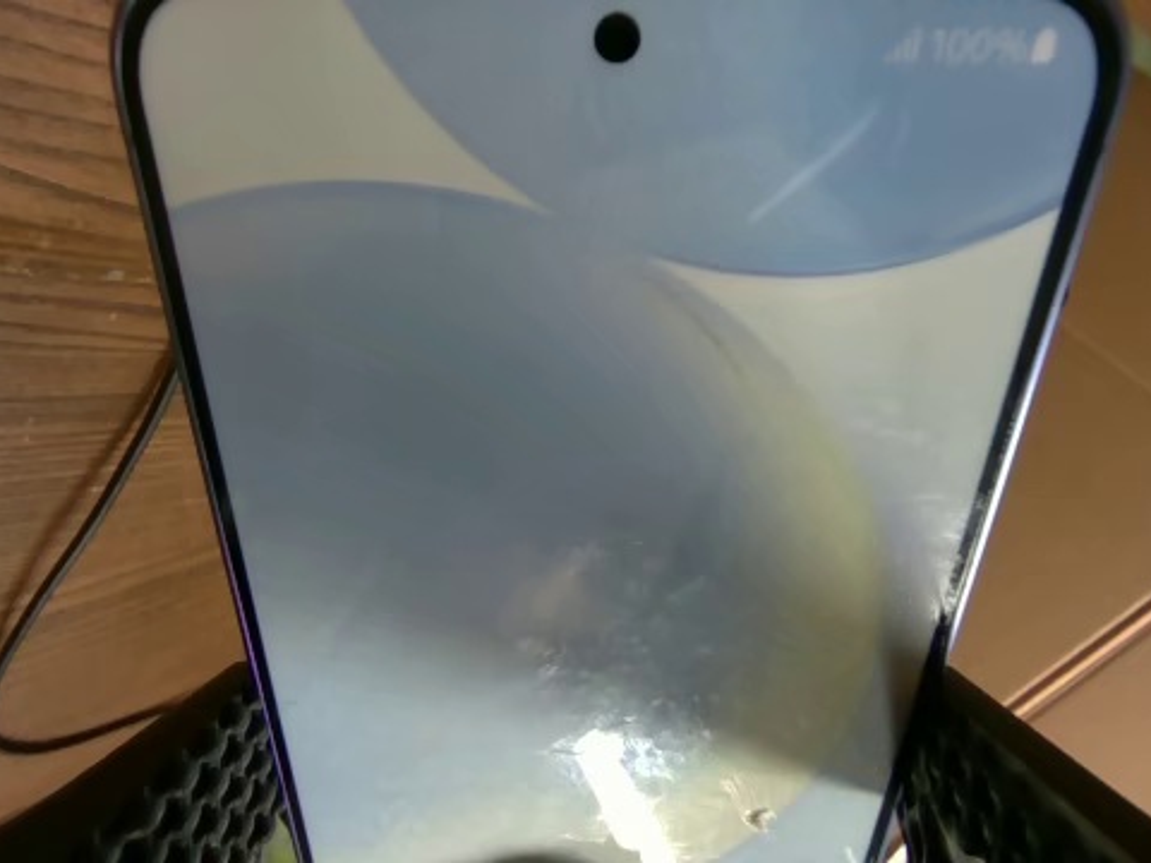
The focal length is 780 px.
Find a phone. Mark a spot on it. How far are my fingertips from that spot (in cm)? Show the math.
Where the fingertips would meet: at (559, 709), depth ≈ 9.5 cm
Phone: at (591, 483), depth ≈ 7.3 cm
Ahead = object depth - fingertip depth = 7.3 - 9.5 = -2.2 cm
Right of the fingertips ≈ 0.3 cm
Down from the fingertips ≈ -2.9 cm
Total distance = √(ahead² + right² + down²) = √((-2.2)² + 0.3² + (-2.9)²) = 3.7 cm
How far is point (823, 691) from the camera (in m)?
0.08
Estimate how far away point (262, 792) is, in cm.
8.9
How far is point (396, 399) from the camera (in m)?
0.07
